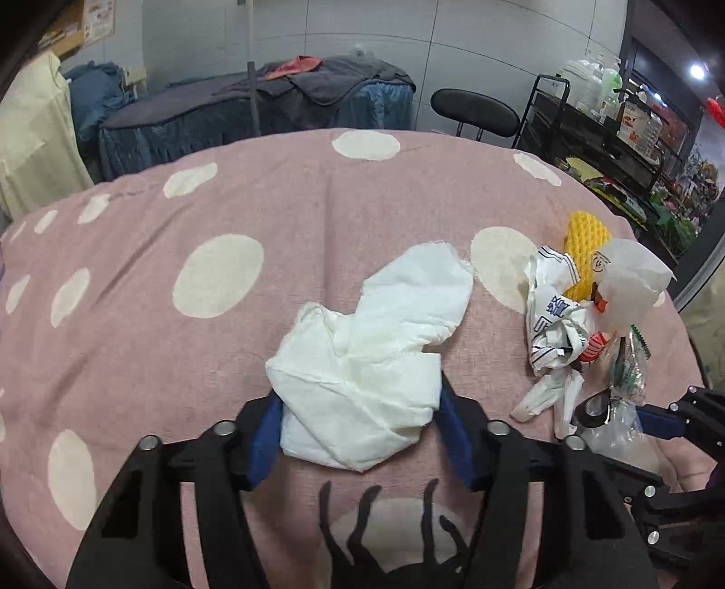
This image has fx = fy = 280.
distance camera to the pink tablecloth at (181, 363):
13 centimeters
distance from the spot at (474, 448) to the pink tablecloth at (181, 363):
14 centimeters
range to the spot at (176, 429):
10 centimeters
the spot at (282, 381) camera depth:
10 centimeters
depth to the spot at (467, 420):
8 centimeters
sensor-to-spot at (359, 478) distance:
9 centimeters
